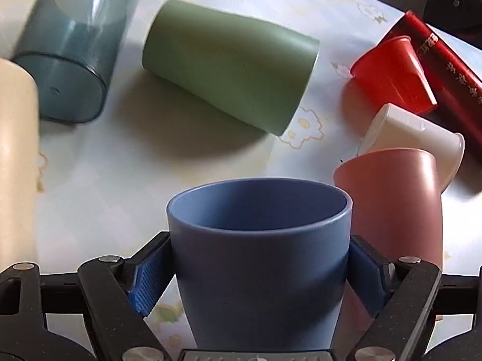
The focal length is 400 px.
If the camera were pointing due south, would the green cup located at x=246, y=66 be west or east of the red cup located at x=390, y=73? east
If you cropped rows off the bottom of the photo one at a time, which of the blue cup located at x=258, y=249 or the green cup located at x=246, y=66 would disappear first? the blue cup
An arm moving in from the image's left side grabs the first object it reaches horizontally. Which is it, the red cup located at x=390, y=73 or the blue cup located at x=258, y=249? the blue cup
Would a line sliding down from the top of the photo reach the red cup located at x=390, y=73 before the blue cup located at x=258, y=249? yes
